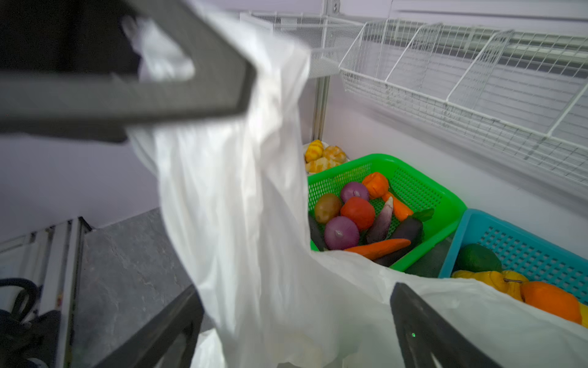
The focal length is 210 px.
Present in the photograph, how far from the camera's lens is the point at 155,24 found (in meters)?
0.056

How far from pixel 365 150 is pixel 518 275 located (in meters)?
0.427

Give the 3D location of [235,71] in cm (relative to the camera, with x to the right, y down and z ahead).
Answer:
(-1.7, -2.7, 5.7)

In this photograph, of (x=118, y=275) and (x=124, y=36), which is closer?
(x=124, y=36)

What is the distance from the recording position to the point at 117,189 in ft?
1.673

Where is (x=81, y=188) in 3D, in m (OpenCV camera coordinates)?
(-0.492, 0.023, 0.471)

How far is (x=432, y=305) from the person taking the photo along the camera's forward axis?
0.503 feet

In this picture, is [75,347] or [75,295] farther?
[75,295]

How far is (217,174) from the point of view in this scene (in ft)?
0.205

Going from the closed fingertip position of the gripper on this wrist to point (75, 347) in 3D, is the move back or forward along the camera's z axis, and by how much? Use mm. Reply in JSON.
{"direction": "forward", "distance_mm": 227}

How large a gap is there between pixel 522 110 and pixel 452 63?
0.473 feet

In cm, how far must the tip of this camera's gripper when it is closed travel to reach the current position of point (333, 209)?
40.0

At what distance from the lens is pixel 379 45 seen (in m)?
0.510

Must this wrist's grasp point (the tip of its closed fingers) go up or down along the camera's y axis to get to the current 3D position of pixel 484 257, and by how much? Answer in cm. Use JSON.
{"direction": "down", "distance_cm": 9.6}

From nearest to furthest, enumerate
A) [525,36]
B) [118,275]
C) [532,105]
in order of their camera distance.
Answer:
1. [525,36]
2. [532,105]
3. [118,275]

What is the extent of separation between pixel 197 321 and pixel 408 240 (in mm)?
432

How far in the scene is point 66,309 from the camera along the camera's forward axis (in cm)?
35.7

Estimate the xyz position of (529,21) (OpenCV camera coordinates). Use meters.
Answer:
(0.364, -0.230, 0.322)

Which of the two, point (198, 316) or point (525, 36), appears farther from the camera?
point (525, 36)

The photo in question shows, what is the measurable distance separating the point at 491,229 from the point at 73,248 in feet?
2.882

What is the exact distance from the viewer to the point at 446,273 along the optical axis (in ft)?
1.064

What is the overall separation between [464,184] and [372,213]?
22.1 cm

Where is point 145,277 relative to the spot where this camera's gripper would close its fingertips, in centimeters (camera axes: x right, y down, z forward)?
(-29.7, 13.3, 31.0)

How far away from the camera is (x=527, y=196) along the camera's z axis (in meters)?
0.396

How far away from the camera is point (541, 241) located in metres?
0.380

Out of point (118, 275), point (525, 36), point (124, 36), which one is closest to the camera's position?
point (124, 36)

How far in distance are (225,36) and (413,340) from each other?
118 millimetres
